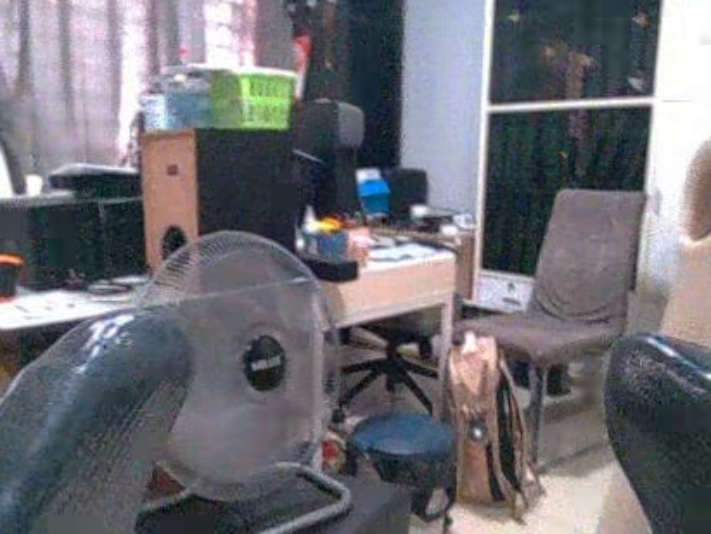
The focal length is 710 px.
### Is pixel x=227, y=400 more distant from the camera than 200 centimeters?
No.

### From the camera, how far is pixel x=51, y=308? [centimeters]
Around 123.4 centimeters.

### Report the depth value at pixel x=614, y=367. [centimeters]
Around 10.2 centimeters.

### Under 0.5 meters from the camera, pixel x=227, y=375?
No.

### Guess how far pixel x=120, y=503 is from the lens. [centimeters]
Around 7.6 centimeters.

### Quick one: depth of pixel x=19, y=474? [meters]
Around 0.062 meters.

